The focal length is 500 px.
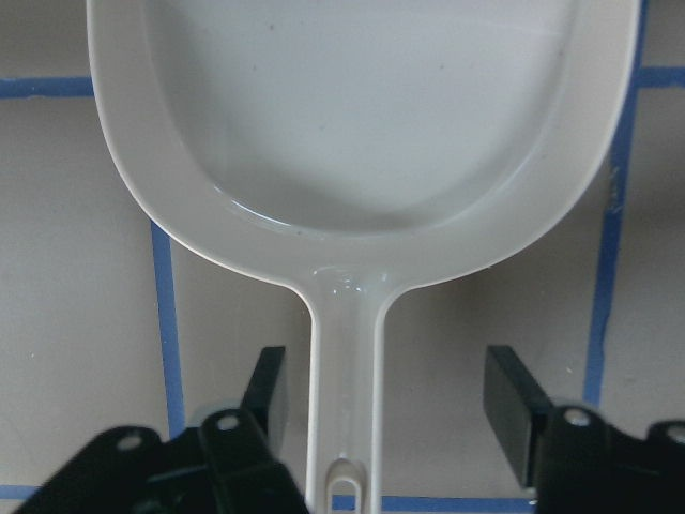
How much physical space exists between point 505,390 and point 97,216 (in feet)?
0.824

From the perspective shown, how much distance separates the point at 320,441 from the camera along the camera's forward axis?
164 millimetres

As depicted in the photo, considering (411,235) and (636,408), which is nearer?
(411,235)

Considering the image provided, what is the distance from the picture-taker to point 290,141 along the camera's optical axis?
230 mm

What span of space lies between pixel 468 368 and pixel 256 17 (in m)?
0.223

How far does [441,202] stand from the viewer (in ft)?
0.769

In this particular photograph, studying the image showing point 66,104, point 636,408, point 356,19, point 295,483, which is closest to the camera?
point 295,483

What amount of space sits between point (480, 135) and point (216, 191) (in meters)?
0.126

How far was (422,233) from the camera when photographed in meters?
0.232

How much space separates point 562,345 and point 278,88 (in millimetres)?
217

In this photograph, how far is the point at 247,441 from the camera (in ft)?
0.317

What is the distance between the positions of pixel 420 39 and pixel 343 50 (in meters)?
0.034

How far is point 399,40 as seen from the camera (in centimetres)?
21.7

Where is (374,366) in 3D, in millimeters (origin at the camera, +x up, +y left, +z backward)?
(-39, -10, -176)

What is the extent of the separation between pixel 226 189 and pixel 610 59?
17.2cm

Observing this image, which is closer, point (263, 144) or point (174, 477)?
point (174, 477)

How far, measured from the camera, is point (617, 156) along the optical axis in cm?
27.1

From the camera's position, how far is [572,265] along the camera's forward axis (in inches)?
11.25

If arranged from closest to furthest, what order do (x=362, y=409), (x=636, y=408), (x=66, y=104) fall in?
(x=362, y=409) < (x=66, y=104) < (x=636, y=408)

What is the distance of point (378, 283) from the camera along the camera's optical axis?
0.196m

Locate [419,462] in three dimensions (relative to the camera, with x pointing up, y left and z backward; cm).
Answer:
(-13.1, -4.6, -31.4)

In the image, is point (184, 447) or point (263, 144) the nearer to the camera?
point (184, 447)

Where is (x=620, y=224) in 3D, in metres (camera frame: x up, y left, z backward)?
(0.018, -0.154, -0.279)
